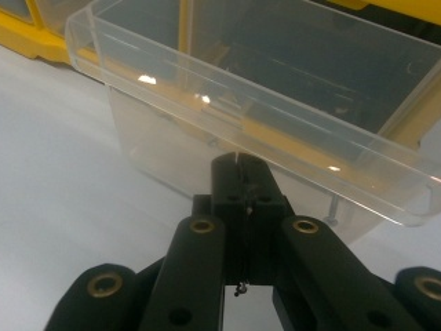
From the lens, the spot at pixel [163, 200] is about 0.176 m away.
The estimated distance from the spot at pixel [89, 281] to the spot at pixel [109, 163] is 0.137 m.
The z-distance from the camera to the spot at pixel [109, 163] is 0.186 m.
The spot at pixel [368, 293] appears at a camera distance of 0.054 m.
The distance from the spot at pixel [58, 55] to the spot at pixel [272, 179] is 0.203 m.
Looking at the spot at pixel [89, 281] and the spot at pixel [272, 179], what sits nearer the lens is the spot at pixel [89, 281].
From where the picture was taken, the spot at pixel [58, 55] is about 0.215 m away.
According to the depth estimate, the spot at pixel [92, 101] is 0.214 m from the camera.
